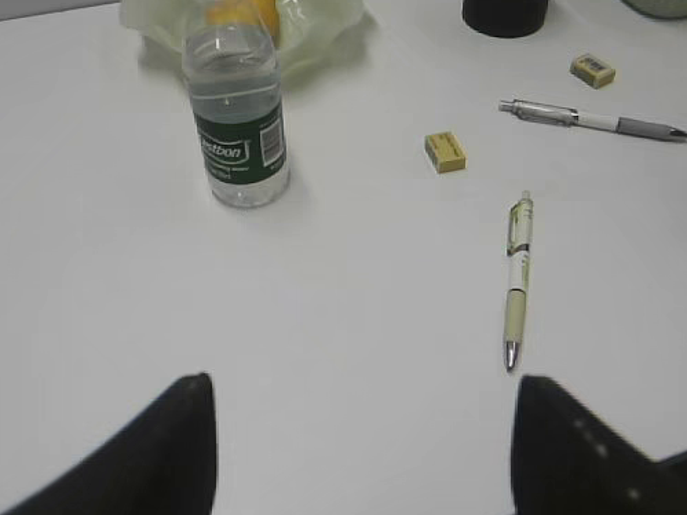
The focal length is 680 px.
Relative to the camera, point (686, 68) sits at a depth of 23 inches.
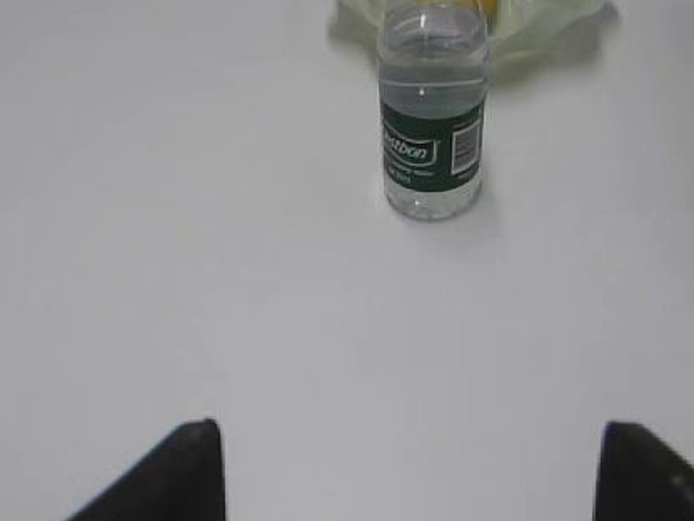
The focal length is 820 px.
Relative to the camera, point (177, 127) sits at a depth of 22 inches.
